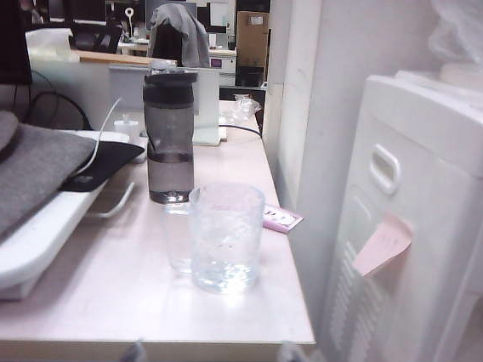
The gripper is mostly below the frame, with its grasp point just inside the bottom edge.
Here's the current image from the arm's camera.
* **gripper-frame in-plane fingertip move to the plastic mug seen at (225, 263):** Left 15mm, down 150mm.
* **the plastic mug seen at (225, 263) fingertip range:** 278mm.
